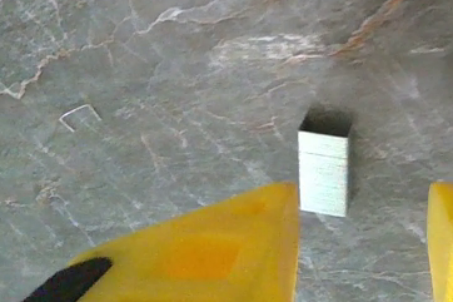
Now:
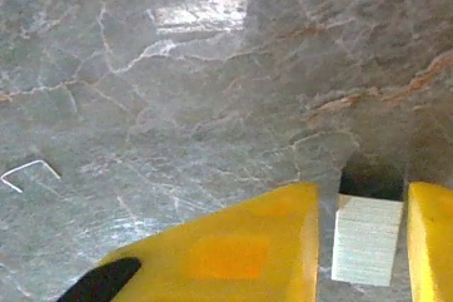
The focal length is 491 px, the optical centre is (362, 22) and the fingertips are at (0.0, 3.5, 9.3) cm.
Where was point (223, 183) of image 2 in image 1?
[218, 126]
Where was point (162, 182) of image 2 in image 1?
[173, 124]
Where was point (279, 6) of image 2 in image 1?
out of view
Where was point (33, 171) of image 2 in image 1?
[82, 114]
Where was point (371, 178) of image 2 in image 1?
[327, 122]
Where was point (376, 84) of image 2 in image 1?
[323, 42]
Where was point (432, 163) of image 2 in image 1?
[373, 110]
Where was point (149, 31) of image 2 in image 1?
[162, 1]
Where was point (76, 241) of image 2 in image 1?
[112, 176]
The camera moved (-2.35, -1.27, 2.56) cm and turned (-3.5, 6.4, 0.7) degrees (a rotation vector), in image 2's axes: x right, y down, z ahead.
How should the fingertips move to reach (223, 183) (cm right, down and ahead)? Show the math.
Match in image 1: (218, 126)
Lens distortion: small
With the camera's turn undone = (218, 126) rotated by (3.5, -6.4, -0.7) degrees = (159, 101)
Parallax in y = 101 - 183 = -82 px
Pixels from centre = 101 - 22 = 79 px
Depth = (focal length * move down - pixels from centre * move ahead) / parallax = (491 * (-1.27) - 79 * 2.56) / (-82) = (-623.57 - 202.24) / (-82) = -825.81 / (-82) = 10.1 cm
Right of the camera = (x - centre x) * depth / focal length = (223 - 362) * 10.1 / 491 = -2.9 cm
Down from the camera = (y - centre y) * depth / focal length = (183 - 22) * 10.1 / 491 = 3.3 cm
From the fingertips = (right, down, depth) - fingertips = (-2.9, 3.3, 10.1) - (0.0, 3.5, 9.3) = (-2.9, -0.2, 0.8) cm
Between the fingers? maybe
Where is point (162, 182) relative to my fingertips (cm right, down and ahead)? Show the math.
Match in image 1: (173, 124)
Lens distortion: small
With the camera's turn undone = (173, 124) rotated by (3.5, -6.4, -0.7) degrees = (111, 100)
Parallax in y = 100 - 182 = -82 px
Pixels from centre = 100 - 22 = 78 px
Depth = (focal length * move down - pixels from centre * move ahead) / parallax = (491 * (-1.27) - 78 * 2.56) / (-82) = (-623.57 - 199.68) / (-82) = -823.25 / (-82) = 10.0 cm
Right of the camera = (x - centre x) * depth / focal length = (162 - 362) * 10.0 / 491 = -4.1 cm
Down from the camera = (y - centre y) * depth / focal length = (182 - 22) * 10.0 / 491 = 3.3 cm
From the fingertips = (right, down, depth) - fingertips = (-4.1, 3.3, 10.0) - (0.0, 3.5, 9.3) = (-4.1, -0.2, 0.7) cm
Between the fingers? maybe
